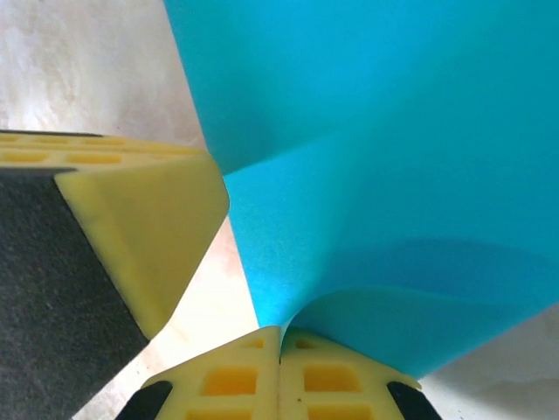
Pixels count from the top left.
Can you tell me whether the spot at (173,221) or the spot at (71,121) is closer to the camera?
spot at (173,221)
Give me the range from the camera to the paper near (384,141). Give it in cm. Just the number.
7.5
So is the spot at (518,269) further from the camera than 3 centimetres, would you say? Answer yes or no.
Yes.
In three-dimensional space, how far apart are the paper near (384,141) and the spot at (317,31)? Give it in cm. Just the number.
2.9
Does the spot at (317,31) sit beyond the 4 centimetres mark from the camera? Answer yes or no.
Yes.
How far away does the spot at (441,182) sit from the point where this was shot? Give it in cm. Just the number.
6.9
